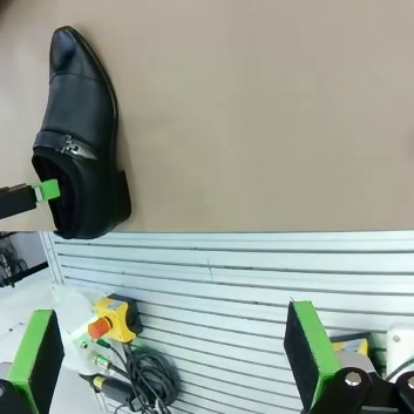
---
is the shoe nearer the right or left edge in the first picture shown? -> Left.
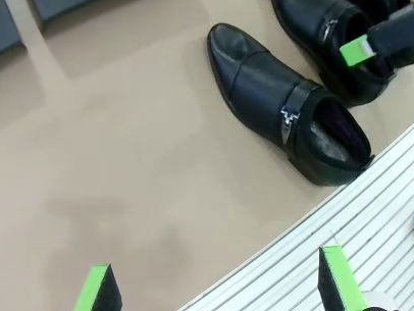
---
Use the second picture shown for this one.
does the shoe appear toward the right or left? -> Right.
